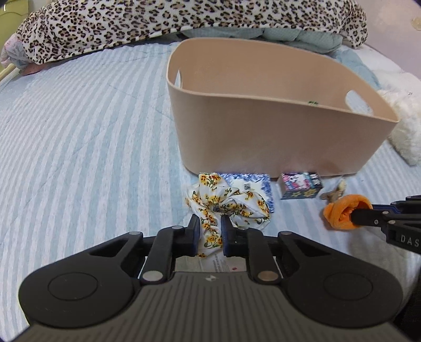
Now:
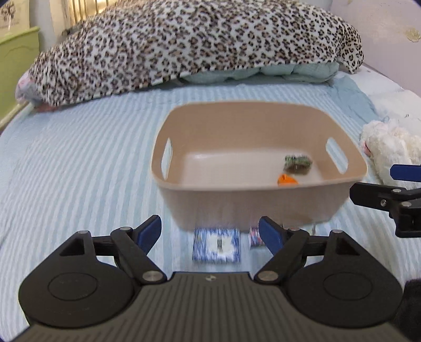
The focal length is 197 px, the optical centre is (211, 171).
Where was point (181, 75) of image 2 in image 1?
[182, 29]
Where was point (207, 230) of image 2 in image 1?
[230, 175]
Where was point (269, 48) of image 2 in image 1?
[276, 10]
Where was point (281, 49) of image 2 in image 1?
[288, 13]
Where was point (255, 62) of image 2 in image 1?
[261, 23]
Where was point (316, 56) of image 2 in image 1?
[323, 25]
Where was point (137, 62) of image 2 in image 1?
[136, 13]
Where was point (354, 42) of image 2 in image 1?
[360, 19]
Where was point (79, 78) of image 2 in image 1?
[70, 32]
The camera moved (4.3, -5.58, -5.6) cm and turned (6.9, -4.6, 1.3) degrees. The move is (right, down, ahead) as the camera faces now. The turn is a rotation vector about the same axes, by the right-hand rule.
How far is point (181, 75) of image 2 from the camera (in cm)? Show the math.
In image 1: (182, 29)
Lens distortion: too large to triangulate
Estimated depth ≈ 60.5 cm
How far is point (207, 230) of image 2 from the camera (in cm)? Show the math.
In image 1: (230, 175)
Lens distortion: small
With the camera's turn undone = (230, 175) rotated by (-6.9, 4.6, -1.3) degrees = (247, 198)
Shift in x = 247 − 207 = 40 px
Pixels from centre = 247 − 211 = 36 px
Depth = (focal length × move right − pixels from centre × move ahead) ÷ shift = (197 × 4.3 − 36 × (-5.6)) ÷ 40 = (847.1 − (-201.6)) ÷ 40 = 1048.7 ÷ 40 = 26.2 cm
